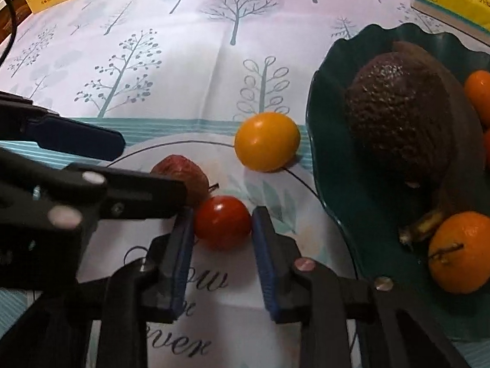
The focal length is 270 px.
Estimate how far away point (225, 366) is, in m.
0.093
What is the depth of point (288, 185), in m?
0.143
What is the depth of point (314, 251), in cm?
12.0
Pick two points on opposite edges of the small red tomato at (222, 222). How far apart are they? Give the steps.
Real size ~ 2.5 cm
Opposite edges: (222, 195), (222, 249)
Size in pixels = 249 - 195 = 54 px
